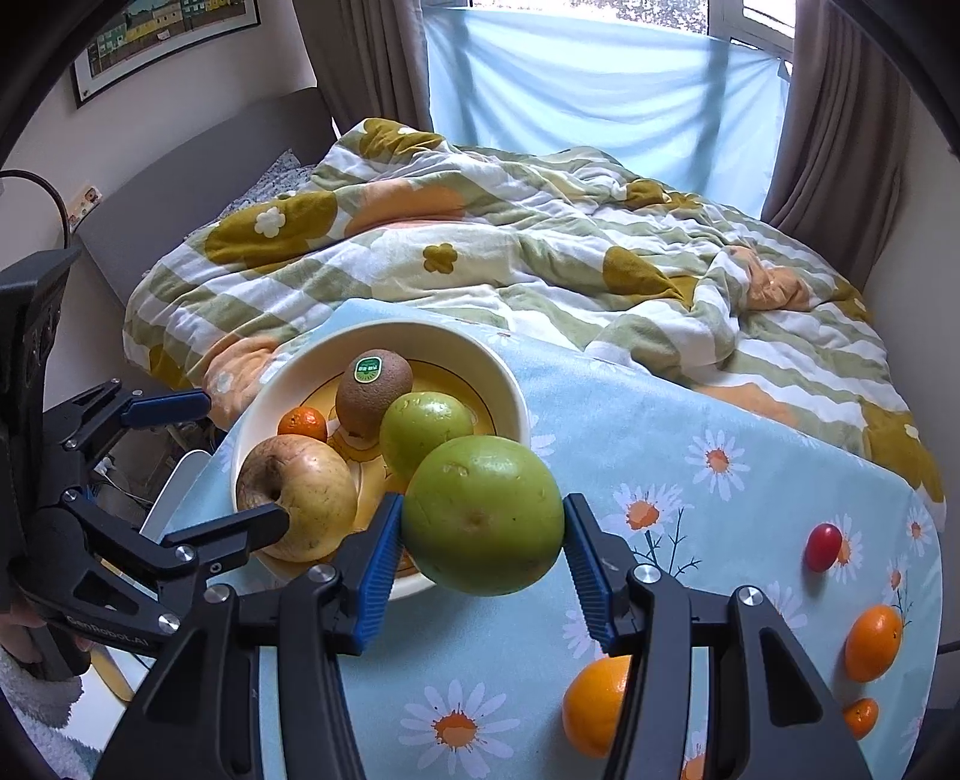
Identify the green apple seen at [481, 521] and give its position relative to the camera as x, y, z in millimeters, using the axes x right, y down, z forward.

0, 28, 92

